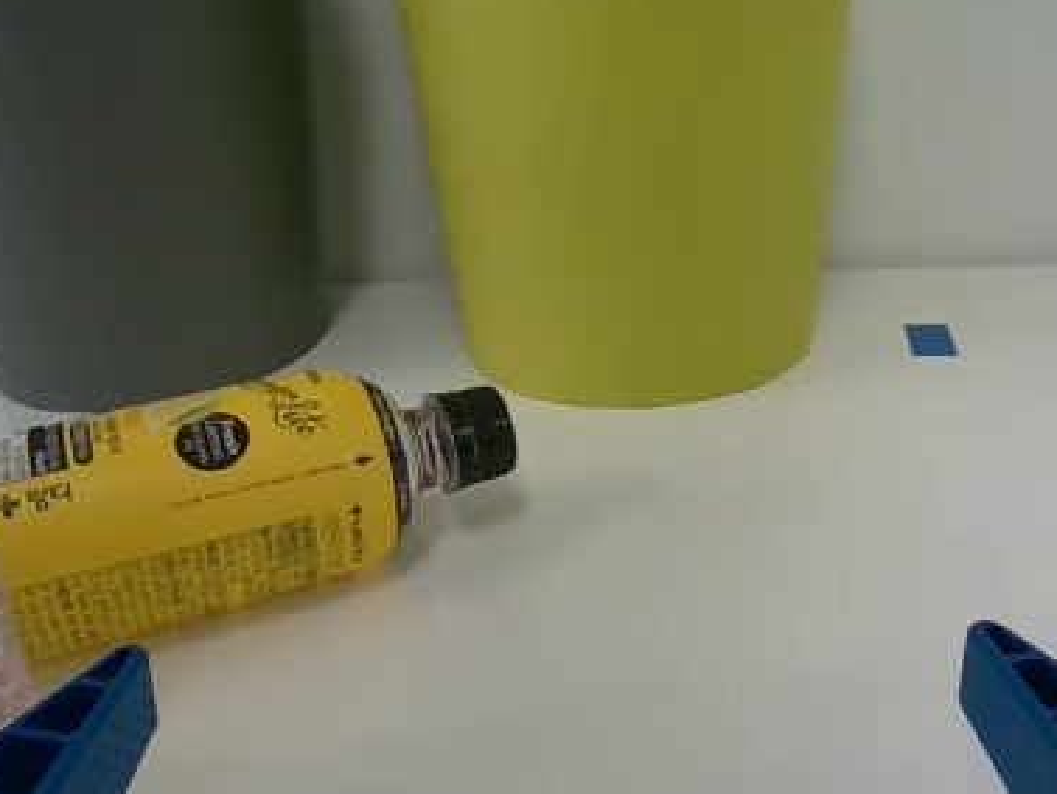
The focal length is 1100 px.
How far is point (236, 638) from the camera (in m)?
0.320
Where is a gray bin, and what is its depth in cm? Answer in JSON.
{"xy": [102, 99], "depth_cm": 43.0}
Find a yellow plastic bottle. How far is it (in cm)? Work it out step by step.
Pixel: (135, 523)
Endpoints: (228, 390), (279, 594)
Apparent size = sqrt((279 - 228)^2 + (594 - 390)^2) = 210 px
True size ≈ 6.1 cm
Depth = focal length * true size / apparent size = 1100 * 6.1 / 210 = 32.0 cm
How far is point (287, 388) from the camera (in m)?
0.324
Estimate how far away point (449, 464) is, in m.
0.345
